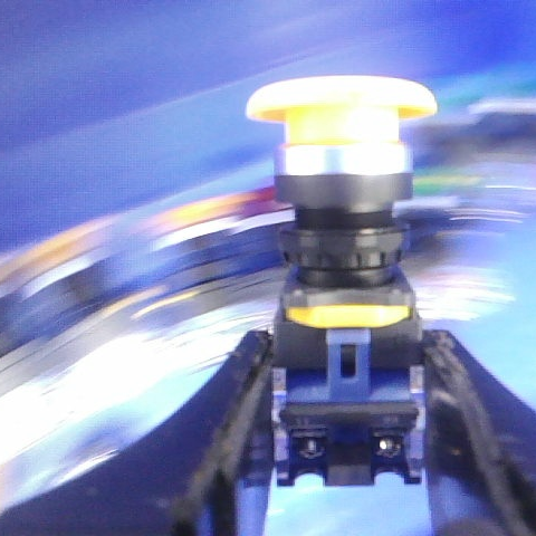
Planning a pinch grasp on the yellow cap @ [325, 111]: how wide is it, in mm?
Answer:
~12 mm
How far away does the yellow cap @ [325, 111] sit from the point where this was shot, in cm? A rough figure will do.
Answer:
~10 cm
